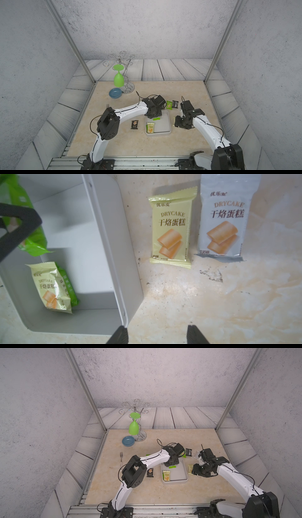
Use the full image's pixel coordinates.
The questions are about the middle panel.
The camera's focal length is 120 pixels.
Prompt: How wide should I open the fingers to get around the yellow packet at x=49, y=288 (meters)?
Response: 0.045 meters

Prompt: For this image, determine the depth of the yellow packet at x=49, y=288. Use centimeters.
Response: 18.7 centimeters

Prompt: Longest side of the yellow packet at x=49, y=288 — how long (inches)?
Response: 3.1 inches

